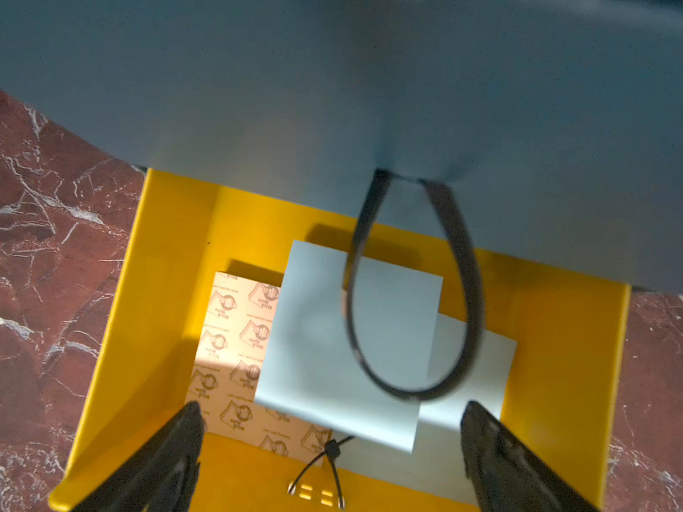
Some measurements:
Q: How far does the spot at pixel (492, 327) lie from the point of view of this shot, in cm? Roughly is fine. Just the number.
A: 16
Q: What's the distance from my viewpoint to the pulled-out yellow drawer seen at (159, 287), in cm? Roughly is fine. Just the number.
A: 13
